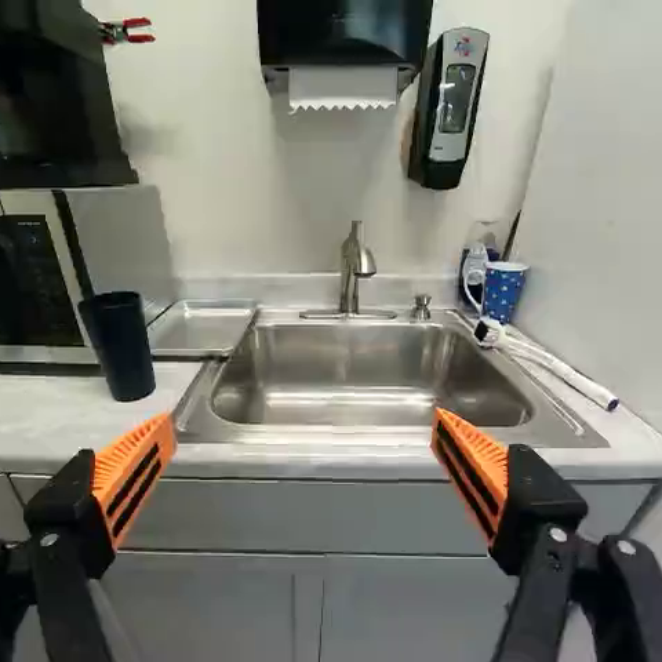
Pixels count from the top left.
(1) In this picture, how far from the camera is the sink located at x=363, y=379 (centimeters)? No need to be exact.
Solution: Depth: 83 centimeters.
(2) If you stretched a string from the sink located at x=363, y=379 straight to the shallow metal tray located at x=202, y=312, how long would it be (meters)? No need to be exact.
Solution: 0.46 meters or so.
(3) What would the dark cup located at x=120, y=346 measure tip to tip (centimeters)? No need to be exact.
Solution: 17 centimeters, roughly.
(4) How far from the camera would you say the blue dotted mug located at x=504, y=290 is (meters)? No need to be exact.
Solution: The depth is 0.73 meters.
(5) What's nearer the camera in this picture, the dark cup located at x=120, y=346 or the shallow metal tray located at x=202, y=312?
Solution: The dark cup is the nearer one.
